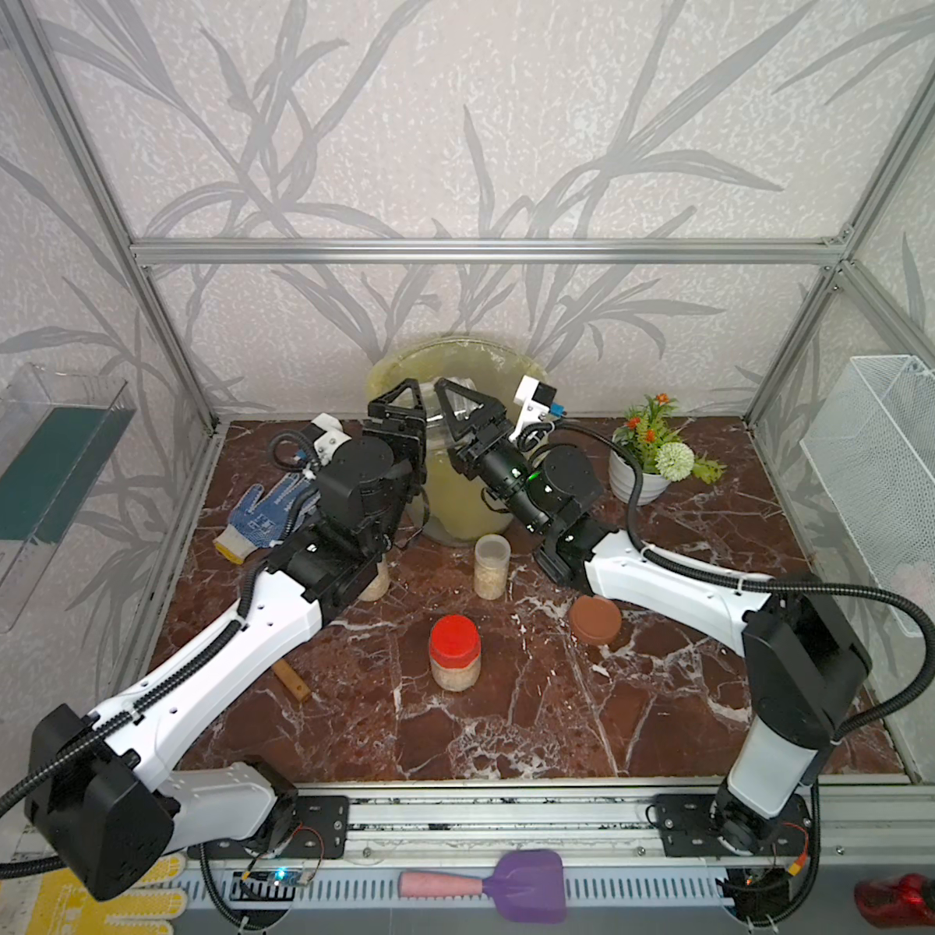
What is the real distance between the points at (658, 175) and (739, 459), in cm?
57.7
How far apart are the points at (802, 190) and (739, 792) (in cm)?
87.3
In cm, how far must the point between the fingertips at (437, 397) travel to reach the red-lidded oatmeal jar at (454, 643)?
33.4
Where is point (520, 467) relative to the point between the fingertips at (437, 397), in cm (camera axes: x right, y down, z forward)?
9.8, 8.7, -4.6
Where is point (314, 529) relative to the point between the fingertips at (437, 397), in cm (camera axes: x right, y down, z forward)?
-11.9, 15.0, -13.5
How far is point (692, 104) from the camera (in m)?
0.818
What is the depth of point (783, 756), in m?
0.554
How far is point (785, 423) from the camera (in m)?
1.183
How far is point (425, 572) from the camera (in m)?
0.999
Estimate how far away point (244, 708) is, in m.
0.856
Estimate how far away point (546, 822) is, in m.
0.768
